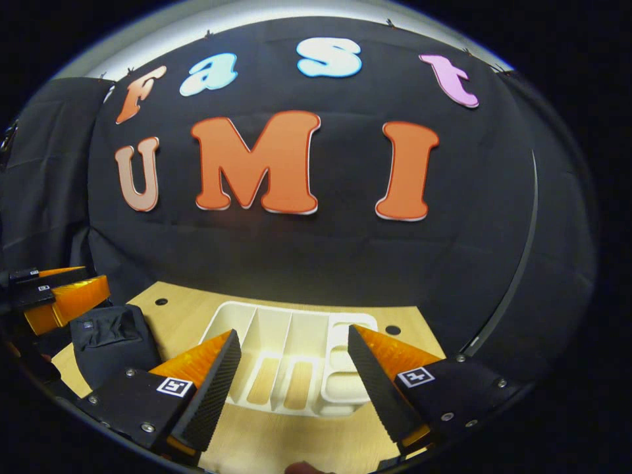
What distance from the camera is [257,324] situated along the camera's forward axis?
1.429 feet

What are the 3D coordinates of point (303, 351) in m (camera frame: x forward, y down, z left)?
(0.453, 0.322, 0.020)

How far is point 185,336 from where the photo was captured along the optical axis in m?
0.476

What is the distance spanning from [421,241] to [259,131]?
1.821 ft

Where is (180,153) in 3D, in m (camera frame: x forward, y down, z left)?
(0.483, -0.292, 0.389)

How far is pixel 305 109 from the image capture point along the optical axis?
0.426 m

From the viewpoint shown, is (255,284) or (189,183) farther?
(255,284)

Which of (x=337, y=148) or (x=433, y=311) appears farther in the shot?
(x=433, y=311)

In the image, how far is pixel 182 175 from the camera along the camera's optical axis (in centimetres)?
51.3

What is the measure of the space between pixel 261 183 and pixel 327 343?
452 mm

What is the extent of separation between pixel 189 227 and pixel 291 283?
0.402 m

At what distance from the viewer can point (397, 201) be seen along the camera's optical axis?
0.516 m

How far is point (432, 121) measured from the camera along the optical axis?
1.332 feet

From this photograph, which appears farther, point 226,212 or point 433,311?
point 433,311

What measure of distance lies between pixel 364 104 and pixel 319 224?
1.261 ft

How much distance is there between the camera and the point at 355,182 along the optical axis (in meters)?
0.503

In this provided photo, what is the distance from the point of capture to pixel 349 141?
456 mm

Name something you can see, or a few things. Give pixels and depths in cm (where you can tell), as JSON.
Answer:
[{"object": "black schoolbag", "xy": [114, 345]}, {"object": "counter", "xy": [282, 434]}, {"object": "white bookshelf", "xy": [289, 355], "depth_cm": 45.1}]
